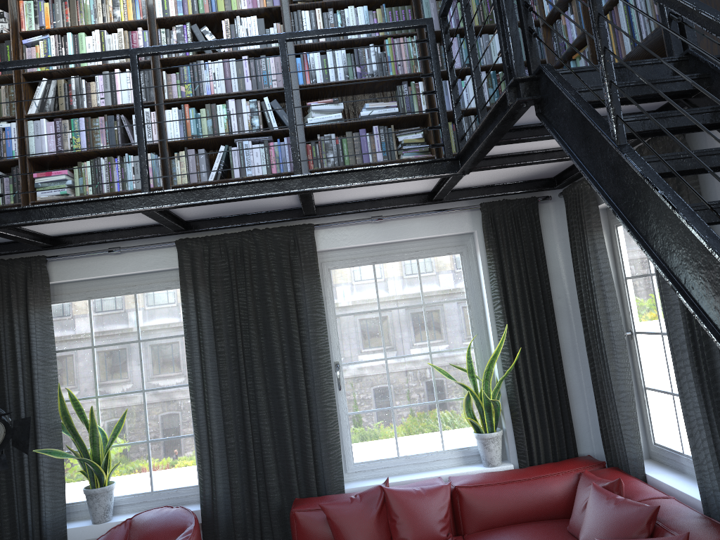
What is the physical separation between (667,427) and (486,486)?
3.68 ft

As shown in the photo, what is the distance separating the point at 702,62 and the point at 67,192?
363cm

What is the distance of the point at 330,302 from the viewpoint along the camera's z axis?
4.41 metres

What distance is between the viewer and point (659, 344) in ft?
12.0

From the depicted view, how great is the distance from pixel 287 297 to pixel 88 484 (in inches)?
73.4

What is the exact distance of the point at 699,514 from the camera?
2.92 m

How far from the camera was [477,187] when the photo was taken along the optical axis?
4347 mm

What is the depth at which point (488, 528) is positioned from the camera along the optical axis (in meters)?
3.74

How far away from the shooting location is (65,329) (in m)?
4.34

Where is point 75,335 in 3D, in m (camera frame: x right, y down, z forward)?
(-1.98, 0.63, 4.34)

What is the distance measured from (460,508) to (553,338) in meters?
1.25

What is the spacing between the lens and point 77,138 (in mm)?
4082

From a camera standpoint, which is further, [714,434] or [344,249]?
[344,249]

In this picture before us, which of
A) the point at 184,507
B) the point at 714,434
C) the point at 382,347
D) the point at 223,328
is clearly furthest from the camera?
the point at 382,347

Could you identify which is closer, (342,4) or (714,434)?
(714,434)

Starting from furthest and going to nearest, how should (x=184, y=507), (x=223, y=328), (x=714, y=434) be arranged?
(x=223, y=328)
(x=184, y=507)
(x=714, y=434)

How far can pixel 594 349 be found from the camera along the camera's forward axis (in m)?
3.93

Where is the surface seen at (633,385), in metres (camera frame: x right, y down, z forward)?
(1.74, 0.89, 3.96)

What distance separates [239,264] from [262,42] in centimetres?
146

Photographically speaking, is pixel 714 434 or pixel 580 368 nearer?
pixel 714 434

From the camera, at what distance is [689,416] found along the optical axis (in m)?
2.94

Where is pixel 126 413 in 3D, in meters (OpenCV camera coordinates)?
(-1.60, 1.16, 4.29)

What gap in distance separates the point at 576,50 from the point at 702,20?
26.8 inches
